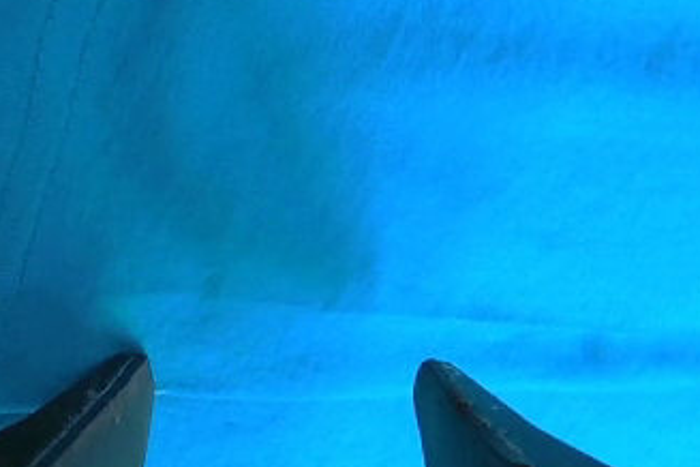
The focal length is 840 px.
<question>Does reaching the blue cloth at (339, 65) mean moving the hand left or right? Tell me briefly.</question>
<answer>Right, I think.</answer>
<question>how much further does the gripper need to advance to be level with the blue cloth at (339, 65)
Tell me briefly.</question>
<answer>3.4 centimetres in the pointing direction.</answer>
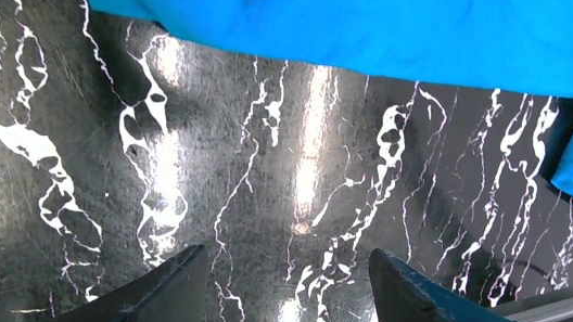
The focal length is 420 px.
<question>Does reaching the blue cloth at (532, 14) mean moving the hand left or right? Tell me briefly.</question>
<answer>Right, I think.</answer>
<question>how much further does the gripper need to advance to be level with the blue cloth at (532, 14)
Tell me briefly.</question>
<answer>21.1 centimetres in the pointing direction.</answer>
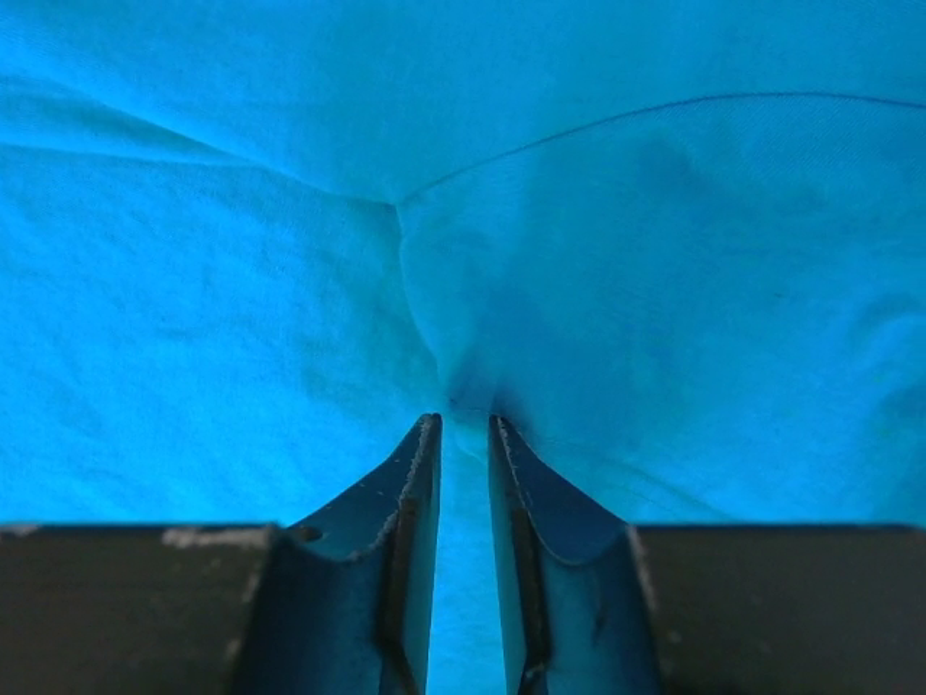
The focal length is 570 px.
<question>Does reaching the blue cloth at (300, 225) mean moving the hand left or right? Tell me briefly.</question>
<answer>Left, I think.</answer>
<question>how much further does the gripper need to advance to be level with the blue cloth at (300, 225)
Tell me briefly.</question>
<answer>3.2 centimetres in the pointing direction.</answer>
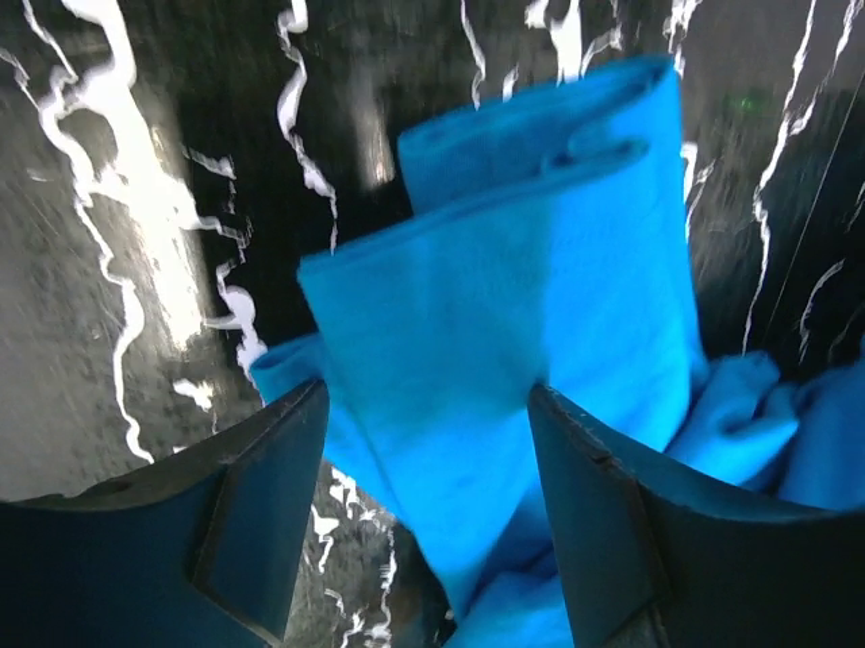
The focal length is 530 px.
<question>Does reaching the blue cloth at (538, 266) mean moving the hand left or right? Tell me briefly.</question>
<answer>Right, I think.</answer>
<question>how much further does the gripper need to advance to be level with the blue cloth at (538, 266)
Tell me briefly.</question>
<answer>0.9 centimetres in the pointing direction.</answer>
